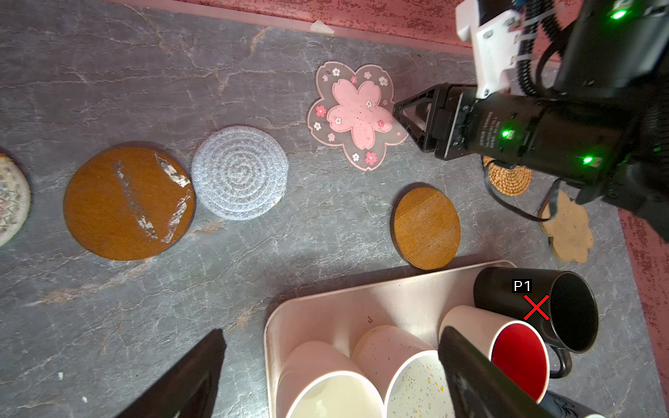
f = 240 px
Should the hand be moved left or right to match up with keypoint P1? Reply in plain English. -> To bring the tool in line with keypoint P1, nudge it right.
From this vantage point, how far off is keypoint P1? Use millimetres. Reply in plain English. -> In camera coordinates, keypoint P1 has a depth of 266 millimetres.
